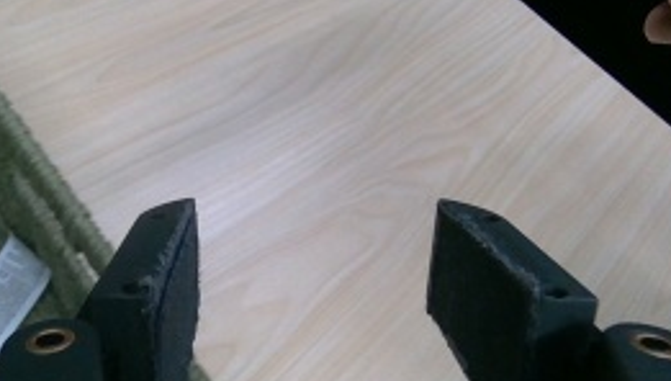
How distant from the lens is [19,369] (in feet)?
0.190

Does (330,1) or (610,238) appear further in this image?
(330,1)

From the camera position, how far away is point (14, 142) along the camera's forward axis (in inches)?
6.81

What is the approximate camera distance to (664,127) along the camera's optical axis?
0.539 m

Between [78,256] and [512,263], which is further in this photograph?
[78,256]

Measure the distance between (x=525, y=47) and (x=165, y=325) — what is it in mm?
516

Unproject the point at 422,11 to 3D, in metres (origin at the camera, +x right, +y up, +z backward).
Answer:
(0.074, 0.156, -0.506)

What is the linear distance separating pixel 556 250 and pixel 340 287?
171mm

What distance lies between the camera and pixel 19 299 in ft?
0.813

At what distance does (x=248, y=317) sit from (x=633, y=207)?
1.078 ft

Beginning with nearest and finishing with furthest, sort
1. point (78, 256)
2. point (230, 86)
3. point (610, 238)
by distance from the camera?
point (78, 256), point (230, 86), point (610, 238)

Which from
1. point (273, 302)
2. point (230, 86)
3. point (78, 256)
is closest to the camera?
point (78, 256)

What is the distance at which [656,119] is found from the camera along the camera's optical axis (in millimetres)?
541

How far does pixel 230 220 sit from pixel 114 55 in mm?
141

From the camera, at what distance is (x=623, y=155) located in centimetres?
49.5

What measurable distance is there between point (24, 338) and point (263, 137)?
30.6cm

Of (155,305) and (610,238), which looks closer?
(155,305)

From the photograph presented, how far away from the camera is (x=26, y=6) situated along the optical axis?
1.157 ft

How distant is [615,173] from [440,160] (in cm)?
16.3

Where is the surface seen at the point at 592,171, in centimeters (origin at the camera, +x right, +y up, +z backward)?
(20.1, 1.5, -46.9)

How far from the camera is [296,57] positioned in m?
0.417

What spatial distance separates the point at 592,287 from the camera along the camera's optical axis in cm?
40.0

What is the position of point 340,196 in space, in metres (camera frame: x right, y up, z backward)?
(0.002, -0.004, -0.362)
